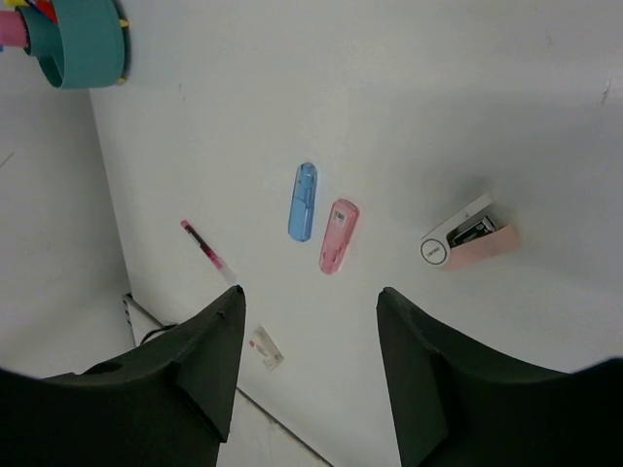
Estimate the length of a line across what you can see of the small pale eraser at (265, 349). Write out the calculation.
True size ≈ 5.5 cm
Endpoints: (254, 333), (277, 365)
Apparent size = √((277 − 254)² + (365 − 333)²) = 39 px
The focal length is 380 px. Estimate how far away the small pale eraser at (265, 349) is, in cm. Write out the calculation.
Depth = focal length × true size ÷ apparent size = 380 × 5.5 ÷ 39 = 53.6 cm
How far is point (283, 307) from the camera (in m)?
0.491
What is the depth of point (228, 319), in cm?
11.5
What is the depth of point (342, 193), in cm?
36.8
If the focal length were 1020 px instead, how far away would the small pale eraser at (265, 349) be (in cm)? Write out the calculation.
Depth = focal length × true size ÷ apparent size = 1020 × 5.5 ÷ 39 = 143.8 cm
